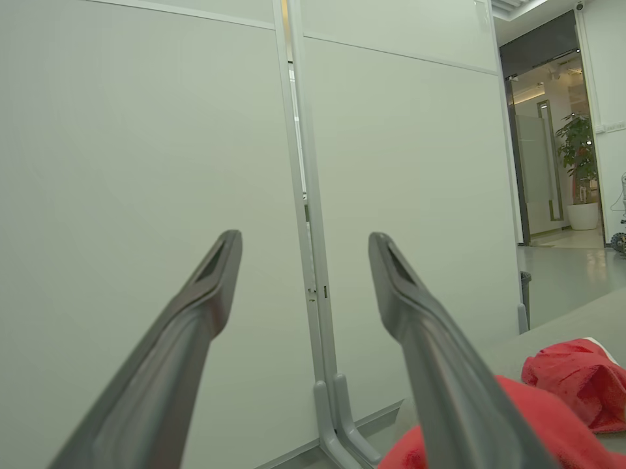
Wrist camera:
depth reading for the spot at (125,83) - 66 cm
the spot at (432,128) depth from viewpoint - 118 cm
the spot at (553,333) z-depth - 80 cm
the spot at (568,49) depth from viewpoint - 369 cm
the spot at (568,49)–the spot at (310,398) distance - 490 cm
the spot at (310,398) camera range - 90 cm
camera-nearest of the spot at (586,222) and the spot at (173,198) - The spot at (173,198)
